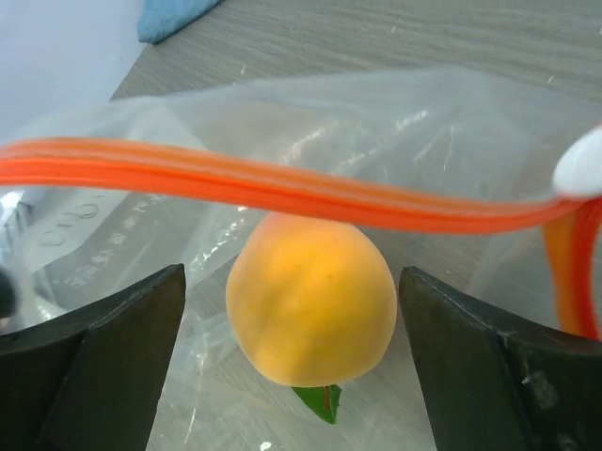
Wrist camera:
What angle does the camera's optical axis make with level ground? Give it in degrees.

52 degrees

